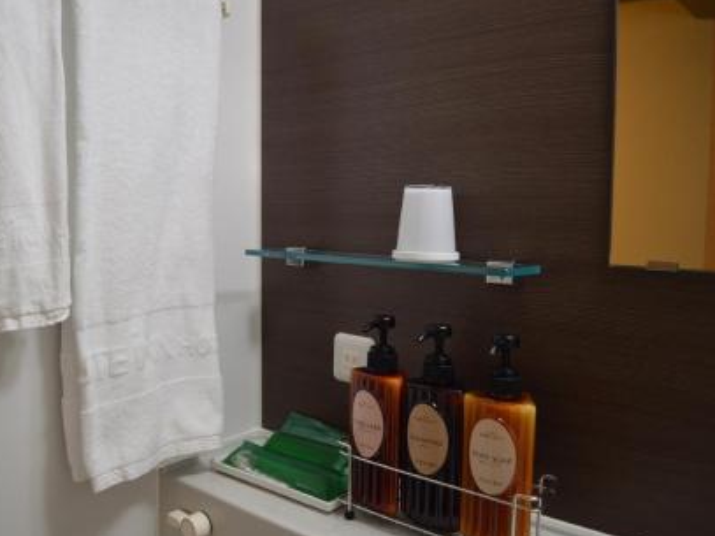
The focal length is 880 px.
**Who's closer to the camera, point <209, 426> or the black pump dispenser at <505, 373>?
(A) the black pump dispenser at <505, 373>
(B) point <209, 426>**
(A) the black pump dispenser at <505, 373>

**Report the depth difference of the green packet at <288, 471> with respect to the amber pump bottle at <498, 456>.
(A) 7 inches
(B) 3 inches**
(A) 7 inches

**I'd like the distance from the camera to the white paper cup.
(A) 19 inches
(B) 9 inches
(C) 37 inches**
(C) 37 inches

